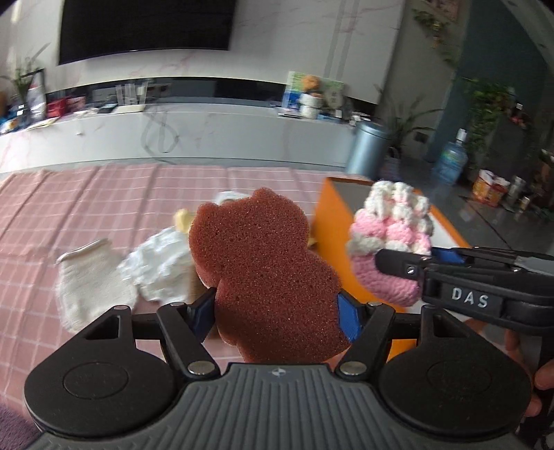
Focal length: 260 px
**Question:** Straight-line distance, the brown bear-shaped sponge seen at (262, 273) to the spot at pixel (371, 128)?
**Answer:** It's about 5.1 feet.

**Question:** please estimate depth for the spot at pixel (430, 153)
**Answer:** About 7.1 feet from the camera.

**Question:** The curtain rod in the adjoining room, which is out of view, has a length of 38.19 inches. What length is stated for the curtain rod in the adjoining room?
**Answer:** 38.19 inches

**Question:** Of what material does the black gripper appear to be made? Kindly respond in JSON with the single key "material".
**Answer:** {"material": "plastic"}

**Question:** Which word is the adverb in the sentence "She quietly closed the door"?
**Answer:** Quietly

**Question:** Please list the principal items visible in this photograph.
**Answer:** Black gripper, fuzzy objects, box, white crumpled items, plants

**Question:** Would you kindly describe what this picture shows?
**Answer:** A black gripper is positioned around a fuzzy reddish-brown object in a room, with a box, a pink-and-white fuzzy object and crumpled white items nearby.

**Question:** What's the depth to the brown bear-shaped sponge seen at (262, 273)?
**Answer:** Approximately 0.4 feet.

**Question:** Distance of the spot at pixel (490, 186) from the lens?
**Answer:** It's about 6.3 feet away.

